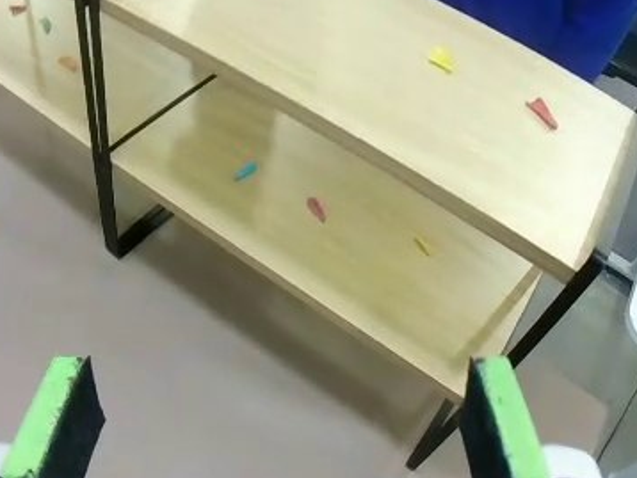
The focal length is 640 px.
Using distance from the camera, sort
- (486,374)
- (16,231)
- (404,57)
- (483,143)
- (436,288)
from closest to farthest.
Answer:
1. (486,374)
2. (483,143)
3. (404,57)
4. (436,288)
5. (16,231)

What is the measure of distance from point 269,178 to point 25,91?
0.932 feet

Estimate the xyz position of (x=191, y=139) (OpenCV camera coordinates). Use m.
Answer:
(-0.125, -0.098, 0.619)

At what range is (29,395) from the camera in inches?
23.22

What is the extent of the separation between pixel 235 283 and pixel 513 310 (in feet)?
1.022

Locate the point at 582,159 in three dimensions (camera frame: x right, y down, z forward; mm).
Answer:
(188, -55, 428)

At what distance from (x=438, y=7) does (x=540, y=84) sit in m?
0.109

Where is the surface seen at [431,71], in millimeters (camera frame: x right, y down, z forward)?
(83, -120, 452)

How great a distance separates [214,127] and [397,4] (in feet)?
0.753

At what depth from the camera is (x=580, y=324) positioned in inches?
68.24

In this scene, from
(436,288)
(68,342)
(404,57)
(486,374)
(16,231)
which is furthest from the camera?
(16,231)

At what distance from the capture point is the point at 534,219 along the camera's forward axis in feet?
1.247

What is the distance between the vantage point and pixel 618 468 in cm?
146.2

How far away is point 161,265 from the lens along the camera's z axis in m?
0.713

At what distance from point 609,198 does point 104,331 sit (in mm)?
504

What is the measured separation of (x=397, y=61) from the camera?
17.83 inches

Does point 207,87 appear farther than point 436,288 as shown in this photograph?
Yes

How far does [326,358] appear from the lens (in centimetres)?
68.0

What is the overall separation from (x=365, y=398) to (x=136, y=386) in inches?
9.28

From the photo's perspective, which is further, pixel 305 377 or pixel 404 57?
pixel 305 377

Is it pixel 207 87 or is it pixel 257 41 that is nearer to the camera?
pixel 257 41

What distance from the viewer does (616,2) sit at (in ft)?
2.082

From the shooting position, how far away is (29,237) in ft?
2.307
